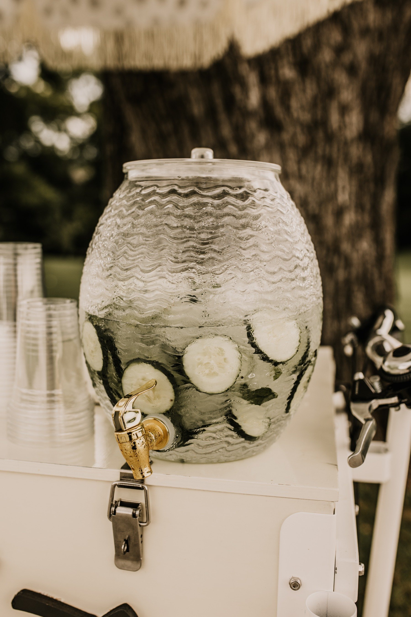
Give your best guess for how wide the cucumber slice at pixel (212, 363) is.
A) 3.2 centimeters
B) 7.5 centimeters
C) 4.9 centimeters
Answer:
C
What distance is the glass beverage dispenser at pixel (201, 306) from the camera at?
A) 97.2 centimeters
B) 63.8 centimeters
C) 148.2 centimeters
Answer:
B
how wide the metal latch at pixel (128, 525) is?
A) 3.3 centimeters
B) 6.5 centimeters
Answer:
A
